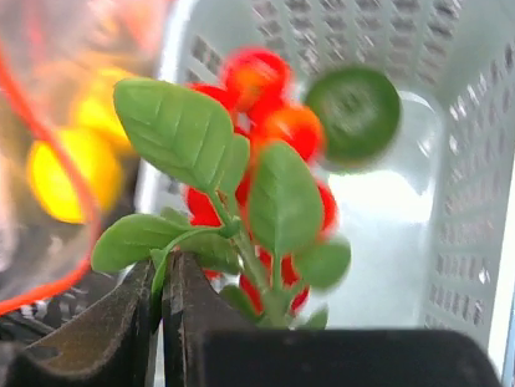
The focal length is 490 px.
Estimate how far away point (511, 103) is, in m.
0.242
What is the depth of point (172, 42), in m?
0.292
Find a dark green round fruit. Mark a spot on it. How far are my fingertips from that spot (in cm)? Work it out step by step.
Where the fingertips would meet: at (164, 260), depth: about 14.9 cm
Dark green round fruit: at (355, 113), depth: about 36.7 cm
Ahead = object depth - fingertip depth = 36.7 - 14.9 = 21.8 cm
Right of the fingertips: about 13.1 cm
Down from the fingertips: about -8.5 cm
Total distance = sqrt(ahead^2 + right^2 + down^2) = sqrt(21.8^2 + 13.1^2 + (-8.5)^2) = 26.8 cm
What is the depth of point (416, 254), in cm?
38.2
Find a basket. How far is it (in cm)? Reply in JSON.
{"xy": [489, 151], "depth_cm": 27.4}
